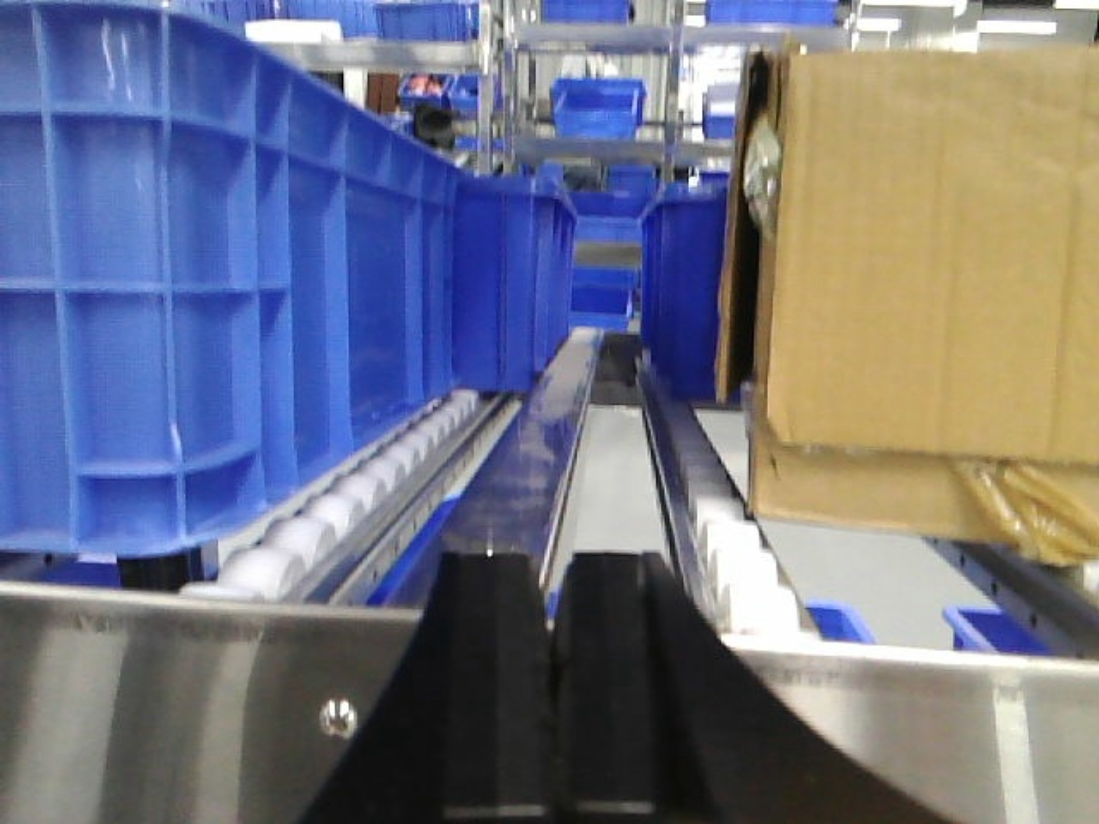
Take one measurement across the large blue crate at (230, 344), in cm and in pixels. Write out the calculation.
Actual size ≈ 16.2 cm
Endpoints: (230, 33), (230, 529)
Size in the image = 529 - 33 = 496 px
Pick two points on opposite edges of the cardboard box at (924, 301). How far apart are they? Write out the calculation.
Actual size ≈ 19.1 cm
Endpoints: (924, 54), (924, 533)
Size in the image = 533 - 54 = 479 px
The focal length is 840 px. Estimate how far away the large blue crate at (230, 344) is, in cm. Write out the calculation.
Depth = focal length × actual size / size in the image = 840 × 16.2 / 496 = 27.4 cm
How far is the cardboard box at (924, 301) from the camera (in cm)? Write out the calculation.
Depth = focal length × actual size / size in the image = 840 × 19.1 / 479 = 33.5 cm
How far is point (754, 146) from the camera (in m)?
0.35
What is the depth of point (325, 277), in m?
0.37
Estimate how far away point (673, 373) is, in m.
0.69
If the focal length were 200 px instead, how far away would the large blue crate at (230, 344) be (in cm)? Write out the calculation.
Depth = focal length × actual size / size in the image = 200 × 16.2 / 496 = 6.5 cm
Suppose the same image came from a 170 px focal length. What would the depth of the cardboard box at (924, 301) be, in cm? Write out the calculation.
Depth = focal length × actual size / size in the image = 170 × 19.1 / 479 = 6.8 cm
